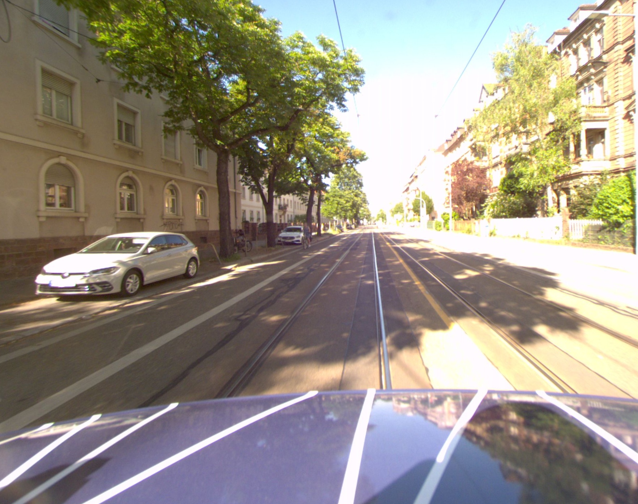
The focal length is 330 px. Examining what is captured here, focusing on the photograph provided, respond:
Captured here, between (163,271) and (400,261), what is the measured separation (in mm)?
8253

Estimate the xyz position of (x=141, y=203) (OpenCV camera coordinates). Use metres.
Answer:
(-7.74, -2.25, 16.18)

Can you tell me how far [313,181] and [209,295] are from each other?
24953 mm

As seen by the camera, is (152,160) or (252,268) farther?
(152,160)

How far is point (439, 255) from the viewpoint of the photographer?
1484 centimetres

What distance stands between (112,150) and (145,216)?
313 centimetres

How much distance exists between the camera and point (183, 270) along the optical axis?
10428 mm

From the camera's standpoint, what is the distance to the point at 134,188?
52.2ft

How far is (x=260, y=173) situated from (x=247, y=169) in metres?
1.63

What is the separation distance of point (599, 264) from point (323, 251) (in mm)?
13664

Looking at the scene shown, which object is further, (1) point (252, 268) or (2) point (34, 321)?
(1) point (252, 268)

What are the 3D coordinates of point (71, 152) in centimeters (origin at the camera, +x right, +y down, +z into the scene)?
(-838, -350, 1274)

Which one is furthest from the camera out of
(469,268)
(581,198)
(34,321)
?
(581,198)

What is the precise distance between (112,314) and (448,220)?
38305 millimetres

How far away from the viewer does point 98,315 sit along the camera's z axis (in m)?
7.43

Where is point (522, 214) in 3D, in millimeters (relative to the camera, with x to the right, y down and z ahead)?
(19767, -3547, 28930)

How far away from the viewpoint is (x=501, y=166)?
35.7 meters

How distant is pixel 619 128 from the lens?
1708 centimetres

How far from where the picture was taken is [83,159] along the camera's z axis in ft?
43.1

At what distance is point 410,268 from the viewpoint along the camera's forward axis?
1117cm

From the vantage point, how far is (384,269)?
11246 millimetres

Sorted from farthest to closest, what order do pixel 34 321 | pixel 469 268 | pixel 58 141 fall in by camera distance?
pixel 58 141
pixel 469 268
pixel 34 321
